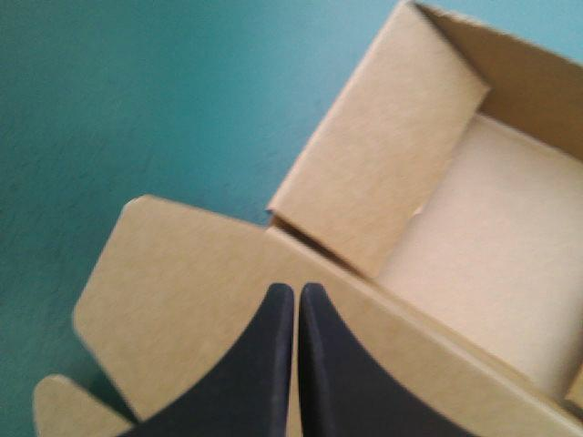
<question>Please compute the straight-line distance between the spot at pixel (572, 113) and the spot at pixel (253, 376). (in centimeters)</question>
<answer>33.9</answer>
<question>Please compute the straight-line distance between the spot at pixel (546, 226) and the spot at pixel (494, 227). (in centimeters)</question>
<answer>3.9</answer>
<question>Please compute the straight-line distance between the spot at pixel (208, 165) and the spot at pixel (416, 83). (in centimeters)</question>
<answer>19.8</answer>
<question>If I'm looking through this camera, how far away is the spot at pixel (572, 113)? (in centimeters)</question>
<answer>32.7</answer>
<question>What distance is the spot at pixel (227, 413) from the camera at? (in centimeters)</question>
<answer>6.4</answer>
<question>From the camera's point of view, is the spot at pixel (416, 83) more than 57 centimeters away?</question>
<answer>Nope.</answer>
